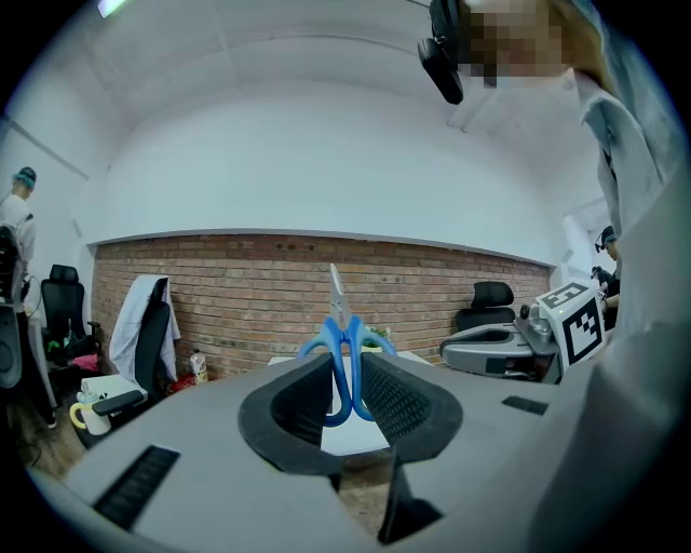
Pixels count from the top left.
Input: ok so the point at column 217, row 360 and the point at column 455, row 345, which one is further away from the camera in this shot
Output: Farther: the point at column 217, row 360
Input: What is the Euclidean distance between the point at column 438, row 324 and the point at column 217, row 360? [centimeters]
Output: Somewhere around 149.2 cm.
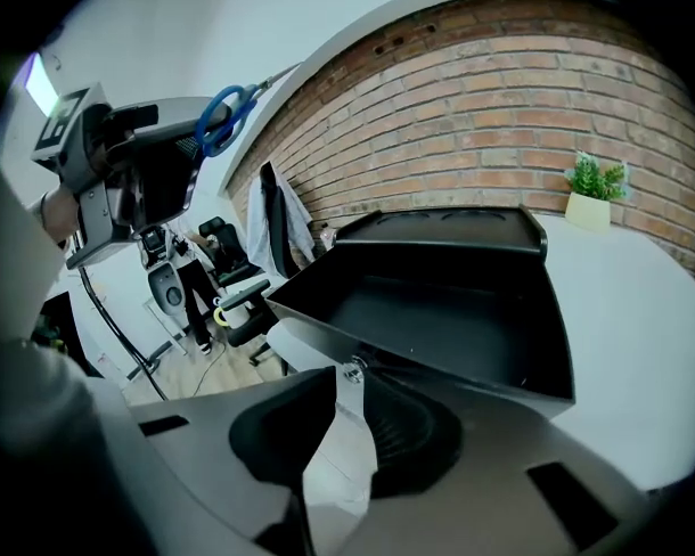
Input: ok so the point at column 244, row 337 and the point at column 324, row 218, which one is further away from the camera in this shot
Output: Farther: the point at column 324, row 218
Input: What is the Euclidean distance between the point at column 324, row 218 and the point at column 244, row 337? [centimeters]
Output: Somewhere around 82.4 cm.
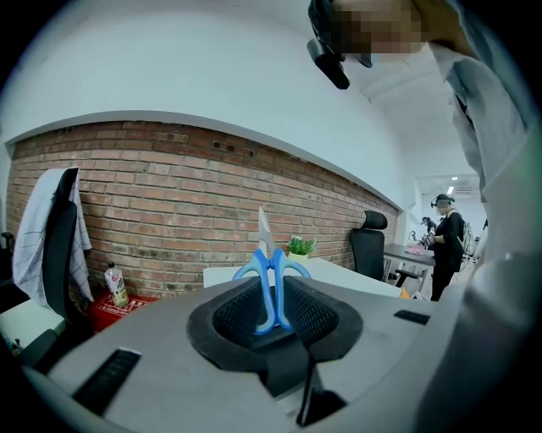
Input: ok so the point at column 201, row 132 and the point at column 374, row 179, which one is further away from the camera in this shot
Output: Farther: the point at column 374, row 179
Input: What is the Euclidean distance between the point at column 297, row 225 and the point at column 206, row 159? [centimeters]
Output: Somewhere around 69.1 cm.
